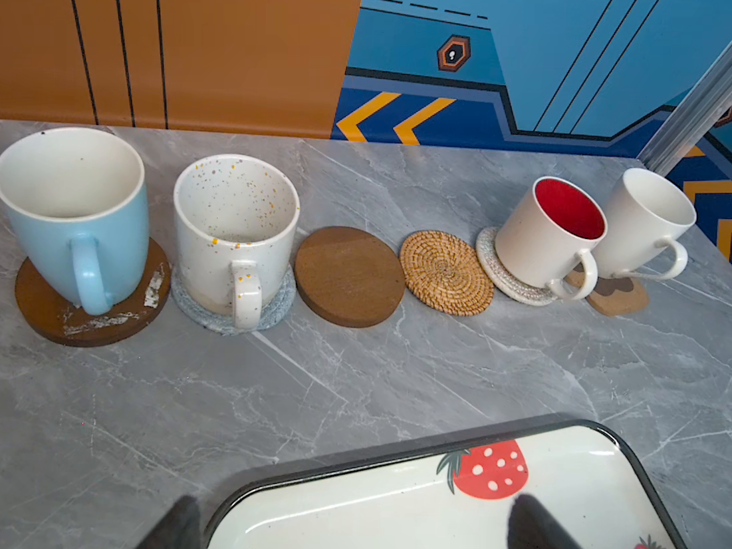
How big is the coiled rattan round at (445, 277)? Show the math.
Actual size ~ 10.5 cm
Opposite edges: (420, 231), (467, 316)
Apparent size = sqrt((467 - 420)**2 + (316 - 231)**2) = 97 px
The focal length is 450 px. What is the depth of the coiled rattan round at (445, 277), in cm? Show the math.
Depth = focal length * actual size / apparent size = 450 * 10.5 / 97 = 48.7 cm
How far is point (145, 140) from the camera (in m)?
0.49
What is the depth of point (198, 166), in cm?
33.7
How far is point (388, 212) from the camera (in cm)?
51.6
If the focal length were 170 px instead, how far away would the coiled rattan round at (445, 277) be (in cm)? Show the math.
Depth = focal length * actual size / apparent size = 170 * 10.5 / 97 = 18.4 cm
